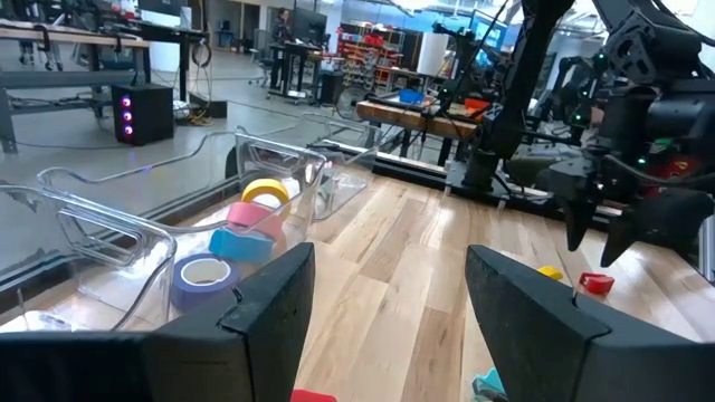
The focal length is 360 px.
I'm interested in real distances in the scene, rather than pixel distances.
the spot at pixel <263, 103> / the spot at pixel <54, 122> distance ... 2275 millimetres
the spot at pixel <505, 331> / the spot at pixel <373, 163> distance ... 720 millimetres
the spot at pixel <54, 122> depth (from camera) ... 3473 millimetres
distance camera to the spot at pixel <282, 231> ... 423 millimetres
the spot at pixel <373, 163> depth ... 795 millimetres
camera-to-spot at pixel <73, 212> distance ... 272 millimetres
